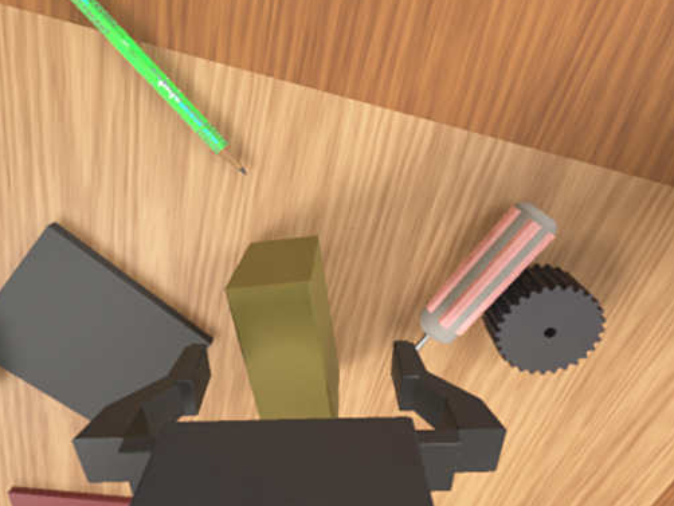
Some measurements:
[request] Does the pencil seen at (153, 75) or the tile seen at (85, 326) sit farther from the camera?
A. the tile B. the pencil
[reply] A
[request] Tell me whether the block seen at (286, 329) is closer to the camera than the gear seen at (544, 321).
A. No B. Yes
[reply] B
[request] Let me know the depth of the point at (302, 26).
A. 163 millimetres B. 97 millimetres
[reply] A
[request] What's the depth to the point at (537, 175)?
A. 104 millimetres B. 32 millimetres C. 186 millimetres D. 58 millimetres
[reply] C
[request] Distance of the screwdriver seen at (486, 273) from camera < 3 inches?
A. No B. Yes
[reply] A
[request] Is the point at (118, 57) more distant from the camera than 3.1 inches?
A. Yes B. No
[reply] A
